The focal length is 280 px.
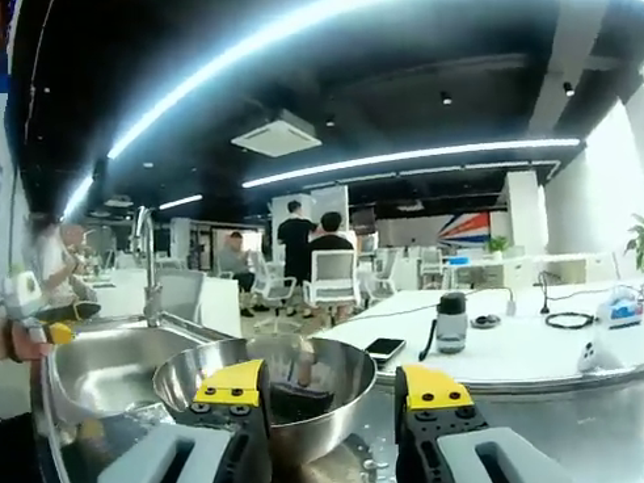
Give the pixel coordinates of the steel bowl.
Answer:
(322, 415)

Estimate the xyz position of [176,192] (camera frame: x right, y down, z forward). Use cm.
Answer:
(-309.5, -101.1, 526.5)

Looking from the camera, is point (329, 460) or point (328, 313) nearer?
point (329, 460)

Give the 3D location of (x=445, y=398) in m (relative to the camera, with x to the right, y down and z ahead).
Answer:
(0.036, 0.048, 0.068)

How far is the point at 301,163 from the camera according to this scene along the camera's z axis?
14.458 ft

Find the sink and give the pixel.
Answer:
(100, 369)

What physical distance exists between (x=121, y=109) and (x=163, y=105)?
65.6 cm

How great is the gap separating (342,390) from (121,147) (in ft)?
14.226

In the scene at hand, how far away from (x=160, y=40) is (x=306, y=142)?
2254mm

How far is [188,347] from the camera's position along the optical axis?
22.39 inches

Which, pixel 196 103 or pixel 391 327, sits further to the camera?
pixel 196 103

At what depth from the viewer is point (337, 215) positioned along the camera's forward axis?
2.919m

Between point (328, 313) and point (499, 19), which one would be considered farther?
point (328, 313)

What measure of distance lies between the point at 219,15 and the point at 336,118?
194.9 cm

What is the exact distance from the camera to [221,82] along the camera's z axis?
234.7 cm

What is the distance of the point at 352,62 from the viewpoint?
218.2cm

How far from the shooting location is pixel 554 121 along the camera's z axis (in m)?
2.431

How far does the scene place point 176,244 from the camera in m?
5.259

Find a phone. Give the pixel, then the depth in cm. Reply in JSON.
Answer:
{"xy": [384, 348], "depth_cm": 58.8}

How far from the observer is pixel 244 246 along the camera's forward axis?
5001mm

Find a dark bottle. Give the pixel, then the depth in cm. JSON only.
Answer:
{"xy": [450, 323], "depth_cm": 53.7}
